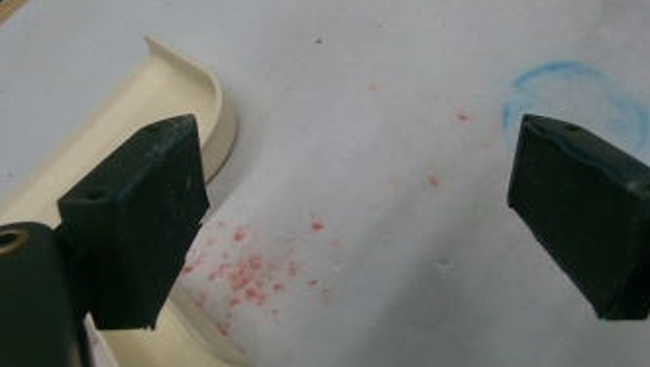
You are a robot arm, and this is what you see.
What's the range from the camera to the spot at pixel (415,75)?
17.6 cm

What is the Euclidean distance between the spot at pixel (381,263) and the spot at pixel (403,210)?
2.0 cm

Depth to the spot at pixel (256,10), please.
23.3 cm

